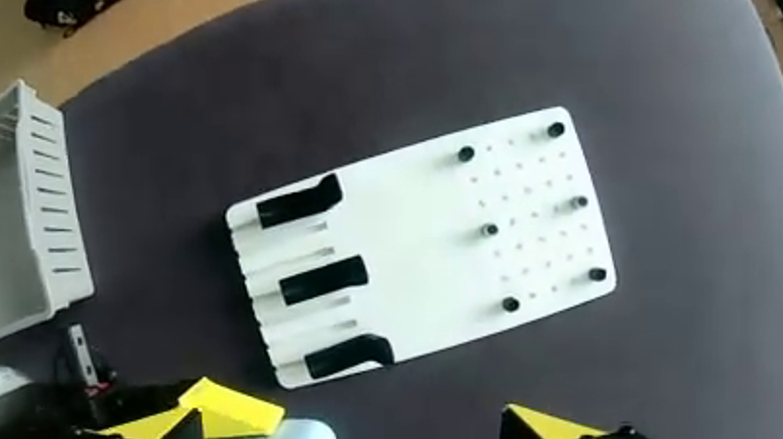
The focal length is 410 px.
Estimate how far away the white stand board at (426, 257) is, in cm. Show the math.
Physical size ≈ 15.7 cm
Edge pixels: (395, 153), (453, 344)
Apparent size = √((453 − 395)² + (344 − 153)²) = 200 px
Distance = focal length × physical size / apparent size = 410 × 15.7 / 200 = 32.2 cm
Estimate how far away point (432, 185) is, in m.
0.309
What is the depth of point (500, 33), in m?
0.299
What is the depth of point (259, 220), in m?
0.324
